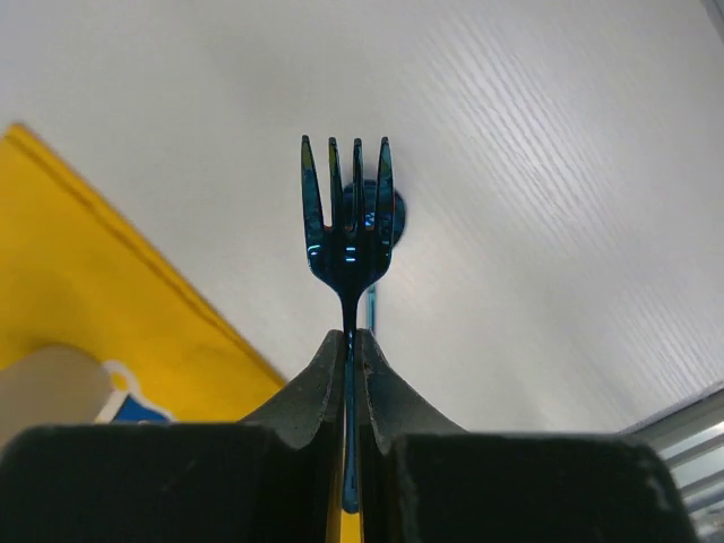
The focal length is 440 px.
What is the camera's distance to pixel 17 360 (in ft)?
1.011

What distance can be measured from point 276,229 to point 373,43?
111mm

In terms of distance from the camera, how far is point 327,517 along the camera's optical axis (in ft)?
0.201

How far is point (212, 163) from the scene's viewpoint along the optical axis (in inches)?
9.69

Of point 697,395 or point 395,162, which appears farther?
point 697,395

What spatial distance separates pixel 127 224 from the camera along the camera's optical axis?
263 mm

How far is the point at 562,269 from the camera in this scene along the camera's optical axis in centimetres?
25.6

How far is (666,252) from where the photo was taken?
24.8cm

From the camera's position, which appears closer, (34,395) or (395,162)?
(395,162)

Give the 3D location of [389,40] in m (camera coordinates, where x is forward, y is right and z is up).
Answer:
(0.216, 0.014, 0.115)

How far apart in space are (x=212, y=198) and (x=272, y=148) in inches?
1.83

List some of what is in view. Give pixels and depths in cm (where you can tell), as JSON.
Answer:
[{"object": "spoon", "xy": [399, 210]}, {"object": "fork", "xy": [350, 260], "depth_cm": 13.4}]

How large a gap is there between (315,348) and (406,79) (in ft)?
0.556

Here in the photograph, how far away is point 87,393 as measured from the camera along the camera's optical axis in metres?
0.292

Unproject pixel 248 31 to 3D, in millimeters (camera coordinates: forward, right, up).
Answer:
(219, -57, 122)

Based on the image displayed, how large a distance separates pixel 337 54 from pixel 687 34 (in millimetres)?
166

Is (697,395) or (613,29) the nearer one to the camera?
(613,29)

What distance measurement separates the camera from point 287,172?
24.5 cm
